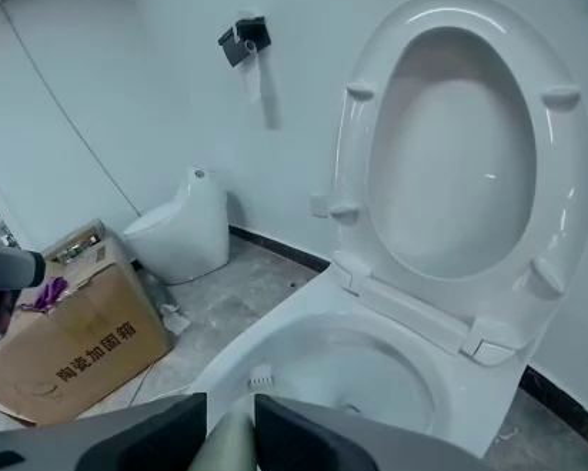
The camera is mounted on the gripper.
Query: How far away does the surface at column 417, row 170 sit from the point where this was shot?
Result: Approximately 33.1 cm
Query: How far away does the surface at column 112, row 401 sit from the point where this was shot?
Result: Approximately 47.3 cm
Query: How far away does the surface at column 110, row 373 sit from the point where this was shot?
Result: Approximately 50.9 cm
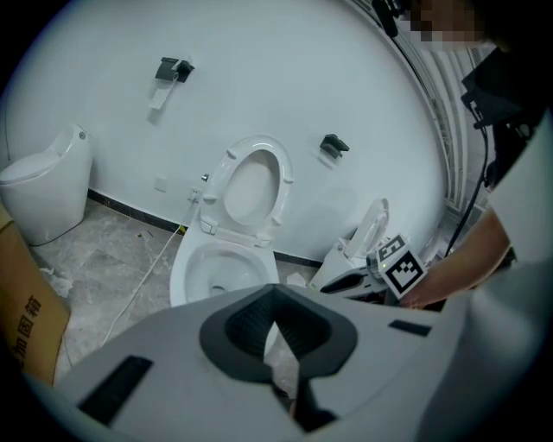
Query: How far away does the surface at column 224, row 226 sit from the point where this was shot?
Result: Approximately 51.7 cm
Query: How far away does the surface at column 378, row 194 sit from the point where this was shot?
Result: Approximately 115.1 cm
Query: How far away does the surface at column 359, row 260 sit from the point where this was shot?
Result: Approximately 92.2 cm
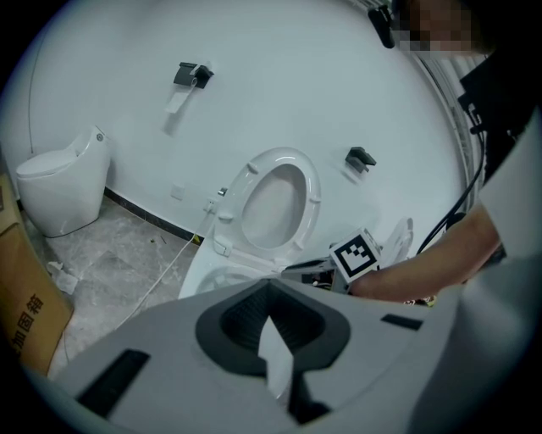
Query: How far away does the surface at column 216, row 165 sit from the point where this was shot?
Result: Approximately 69.2 cm
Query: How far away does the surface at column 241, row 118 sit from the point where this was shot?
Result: Approximately 59.8 cm
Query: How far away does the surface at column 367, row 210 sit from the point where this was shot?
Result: Approximately 88.1 cm
